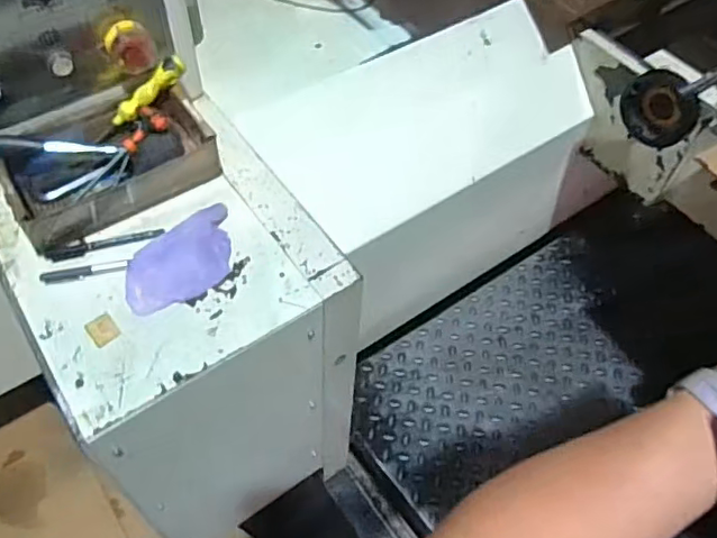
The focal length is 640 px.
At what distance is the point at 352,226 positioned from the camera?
3.263ft

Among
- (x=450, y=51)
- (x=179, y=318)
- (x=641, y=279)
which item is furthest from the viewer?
(x=641, y=279)

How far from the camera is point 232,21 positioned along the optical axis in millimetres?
1022

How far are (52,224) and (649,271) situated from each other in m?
1.152

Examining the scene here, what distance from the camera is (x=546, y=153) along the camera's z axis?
52.29 inches

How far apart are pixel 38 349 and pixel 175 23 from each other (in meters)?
0.445

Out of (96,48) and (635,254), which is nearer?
(96,48)

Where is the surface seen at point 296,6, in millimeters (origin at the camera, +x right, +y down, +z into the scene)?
(-105, -444, 1062)

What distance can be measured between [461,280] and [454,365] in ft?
0.890

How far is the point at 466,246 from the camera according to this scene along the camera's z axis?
1.462 metres

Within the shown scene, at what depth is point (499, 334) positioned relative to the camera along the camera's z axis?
1303mm

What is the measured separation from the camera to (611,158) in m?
1.204

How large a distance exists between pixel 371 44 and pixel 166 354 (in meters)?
0.604

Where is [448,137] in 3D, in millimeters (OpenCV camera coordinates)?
(151, -219, 1056)

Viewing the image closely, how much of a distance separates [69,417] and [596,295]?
1.117 meters

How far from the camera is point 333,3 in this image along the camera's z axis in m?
1.067

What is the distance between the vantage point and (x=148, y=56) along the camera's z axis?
792mm

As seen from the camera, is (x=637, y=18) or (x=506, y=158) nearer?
(x=506, y=158)

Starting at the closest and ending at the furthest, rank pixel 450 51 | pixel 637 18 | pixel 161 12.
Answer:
1. pixel 161 12
2. pixel 450 51
3. pixel 637 18

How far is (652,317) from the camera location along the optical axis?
53.39 inches

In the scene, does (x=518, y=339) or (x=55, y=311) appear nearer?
(x=55, y=311)

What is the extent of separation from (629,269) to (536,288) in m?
0.204

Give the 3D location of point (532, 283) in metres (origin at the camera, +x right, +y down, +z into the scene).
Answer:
(0.376, 0.031, 1.386)
